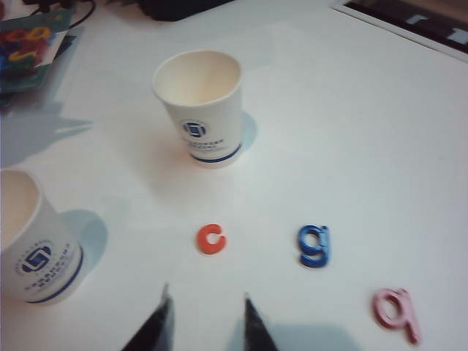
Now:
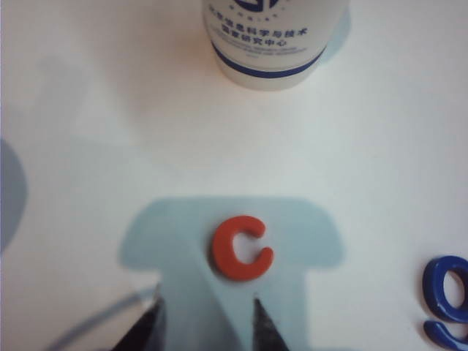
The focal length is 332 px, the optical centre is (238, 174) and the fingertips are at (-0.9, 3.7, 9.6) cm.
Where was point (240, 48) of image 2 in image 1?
[199, 152]
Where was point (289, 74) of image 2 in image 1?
[226, 158]
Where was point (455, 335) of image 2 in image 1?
[314, 260]
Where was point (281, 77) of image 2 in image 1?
[223, 160]
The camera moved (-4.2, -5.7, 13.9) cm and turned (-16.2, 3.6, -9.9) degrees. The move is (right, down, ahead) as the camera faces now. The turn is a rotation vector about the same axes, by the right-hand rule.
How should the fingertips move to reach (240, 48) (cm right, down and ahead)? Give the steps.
Same point in image 1: (199, 152)
Lens distortion: small
With the camera's turn undone = (199, 152) rotated by (16.2, -3.6, 9.9) degrees = (188, 44)
Parallax in x = 188 − 240 = -52 px
Pixels from centre = 188 − 238 = -50 px
Depth = (focal length × move right − pixels from centre × move ahead) ÷ parallax = (332 × (-4.2) − (-50) × 13.9) ÷ (-52) = (-1394.4 − (-695)) ÷ (-52) = -699.4 ÷ (-52) = 13.4 cm
Right of the camera = (x − centre x) × depth ÷ focal length = (240 − 238) × 13.4 ÷ 332 = 0.1 cm
Down from the camera = (y − centre y) × depth ÷ focal length = (48 − 174) × 13.4 ÷ 332 = -5.1 cm
From the fingertips = (right, down, depth) − fingertips = (0.1, -5.1, 13.4) − (-0.9, 3.7, 9.6) = (1.0, -8.8, 3.8) cm
Between the fingers? no
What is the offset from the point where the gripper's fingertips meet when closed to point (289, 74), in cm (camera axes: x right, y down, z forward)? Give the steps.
Same point in image 1: (226, 158)
Lens distortion: small
With the camera's turn undone = (226, 158) rotated by (16.2, -3.6, 9.9) degrees = (215, 56)
Parallax in x = 215 − 289 = -74 px
Pixels from centre = 215 − 238 = -23 px
Depth = (focal length × move right − pixels from centre × move ahead) ÷ parallax = (332 × (-4.2) − (-23) × 13.9) ÷ (-74) = (-1394.4 − (-319.7)) ÷ (-74) = -1074.7 ÷ (-74) = 14.5 cm
Right of the camera = (x − centre x) × depth ÷ focal length = (289 − 238) × 14.5 ÷ 332 = 2.2 cm
Down from the camera = (y − centre y) × depth ÷ focal length = (74 − 174) × 14.5 ÷ 332 = -4.4 cm
From the fingertips = (right, down, depth) − fingertips = (2.2, -4.4, 14.5) − (-0.9, 3.7, 9.6) = (3.1, -8.1, 4.9) cm
Between the fingers? no
